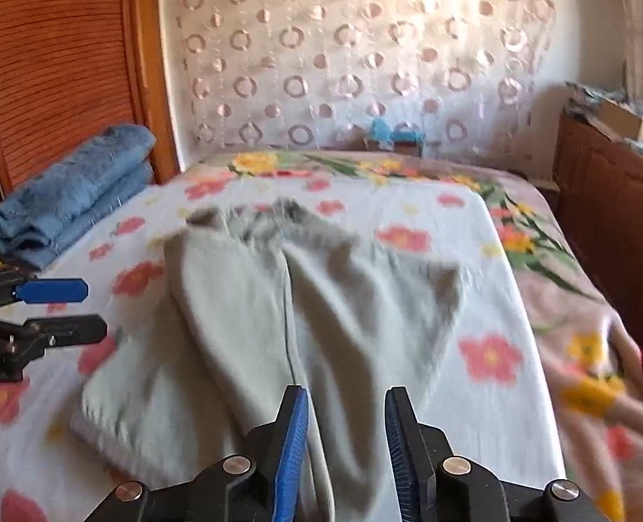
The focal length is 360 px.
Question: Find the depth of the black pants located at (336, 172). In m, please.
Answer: no black pants in view

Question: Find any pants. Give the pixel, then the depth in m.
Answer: (302, 305), 0.21 metres

